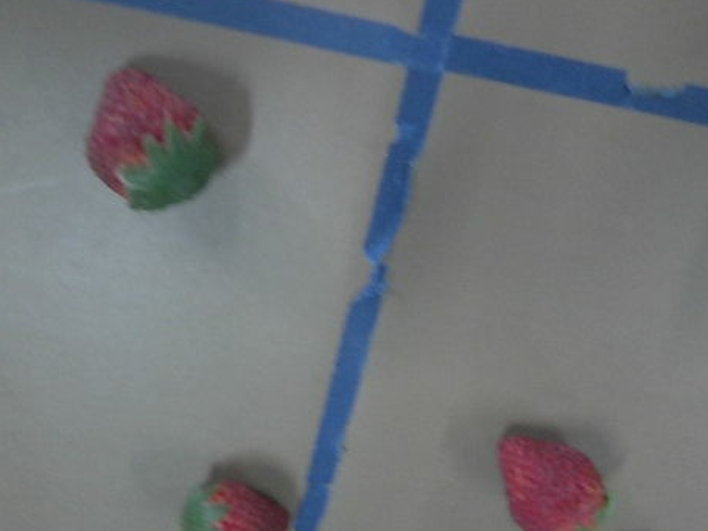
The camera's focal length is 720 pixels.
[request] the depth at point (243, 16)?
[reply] 194 millimetres.
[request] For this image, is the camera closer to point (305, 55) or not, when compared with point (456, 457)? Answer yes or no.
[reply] Yes.
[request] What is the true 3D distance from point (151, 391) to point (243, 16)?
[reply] 121 millimetres.
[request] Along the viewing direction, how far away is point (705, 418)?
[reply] 237 millimetres.
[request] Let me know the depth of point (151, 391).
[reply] 235 millimetres.
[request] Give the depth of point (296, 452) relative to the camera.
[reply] 243 millimetres.
